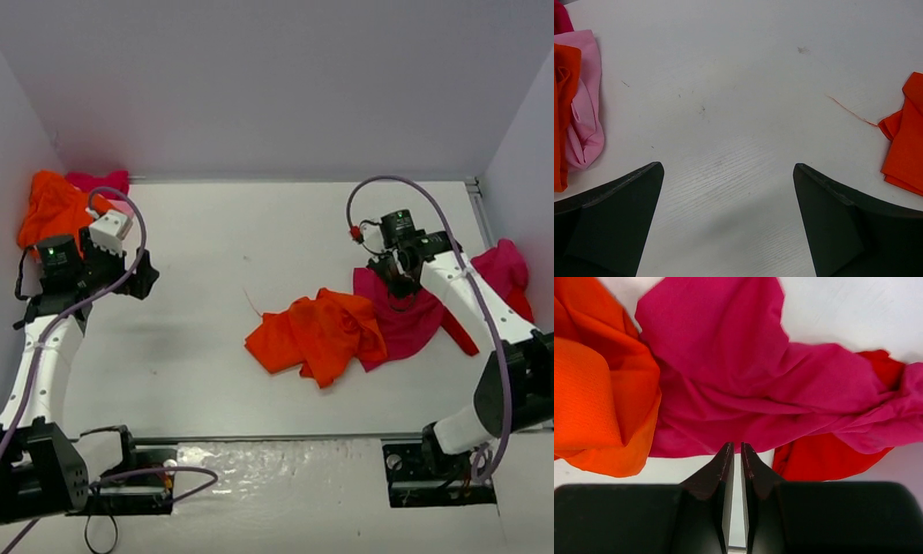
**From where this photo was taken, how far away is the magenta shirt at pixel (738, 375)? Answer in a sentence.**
The camera depth at the magenta shirt at pixel (738, 375) is 22.7 centimetres.

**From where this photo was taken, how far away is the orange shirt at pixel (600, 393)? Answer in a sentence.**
The camera depth at the orange shirt at pixel (600, 393) is 13.0 centimetres.

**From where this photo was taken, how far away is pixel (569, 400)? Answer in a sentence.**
The camera depth at pixel (569, 400) is 12.0 centimetres.

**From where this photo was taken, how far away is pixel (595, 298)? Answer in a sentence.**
The camera depth at pixel (595, 298) is 18.1 centimetres.

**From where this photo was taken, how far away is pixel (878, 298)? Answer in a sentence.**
The camera depth at pixel (878, 298) is 25.9 centimetres.

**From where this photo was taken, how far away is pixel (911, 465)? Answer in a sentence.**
The camera depth at pixel (911, 465) is 35.8 centimetres.

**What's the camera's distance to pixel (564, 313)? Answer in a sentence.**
Pixel (564, 313) is at a depth of 17.3 centimetres.

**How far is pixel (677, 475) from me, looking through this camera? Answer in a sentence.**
By my estimate, pixel (677, 475) is 29.7 centimetres from the camera.

